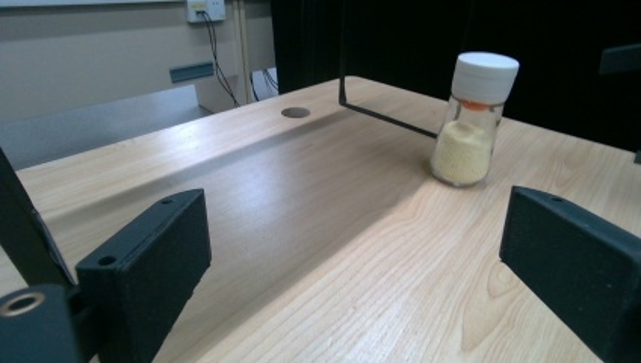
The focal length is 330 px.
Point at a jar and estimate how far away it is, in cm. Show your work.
Pixel: (473, 118)
Edges: (456, 184), (491, 53)
Apparent size = √((491 - 456)² + (184 - 53)²) = 136 px
Real size ≈ 13.7 cm
Depth = focal length · real size / apparent size = 330 · 13.7 / 136 = 33.2 cm
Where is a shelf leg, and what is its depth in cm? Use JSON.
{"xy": [342, 99], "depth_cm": 58.4}
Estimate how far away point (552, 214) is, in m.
0.08
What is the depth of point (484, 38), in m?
0.92
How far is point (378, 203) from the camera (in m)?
0.34
